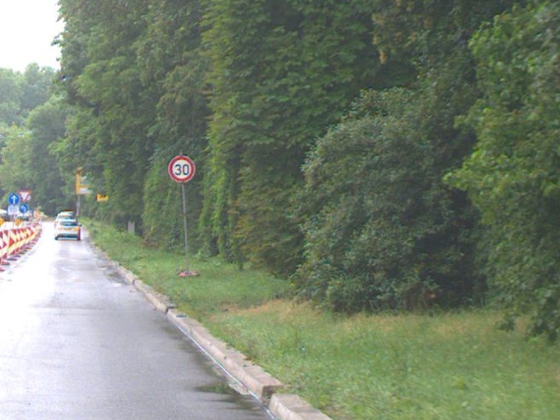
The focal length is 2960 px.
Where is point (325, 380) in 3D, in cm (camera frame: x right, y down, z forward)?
(40, 152, 2657)

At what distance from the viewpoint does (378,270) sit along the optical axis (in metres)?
39.2

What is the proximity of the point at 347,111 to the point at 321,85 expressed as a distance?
2.54ft

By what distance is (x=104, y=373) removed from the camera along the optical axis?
1181 inches

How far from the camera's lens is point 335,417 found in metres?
22.1

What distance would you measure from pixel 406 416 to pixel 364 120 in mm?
25155

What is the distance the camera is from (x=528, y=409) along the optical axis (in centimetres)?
1891

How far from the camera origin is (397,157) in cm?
3947

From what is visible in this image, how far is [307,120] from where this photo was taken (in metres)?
44.5

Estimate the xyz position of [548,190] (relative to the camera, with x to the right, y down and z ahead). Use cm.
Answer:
(255, -18, 2848)

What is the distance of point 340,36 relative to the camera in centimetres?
4455

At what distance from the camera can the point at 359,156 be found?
39.6 m

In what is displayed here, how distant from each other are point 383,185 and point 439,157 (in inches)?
37.2

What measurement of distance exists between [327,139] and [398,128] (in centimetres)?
562

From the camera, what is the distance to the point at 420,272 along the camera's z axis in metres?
39.0

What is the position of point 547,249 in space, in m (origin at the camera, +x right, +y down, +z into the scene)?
(2.78, 0.41, 31.02)
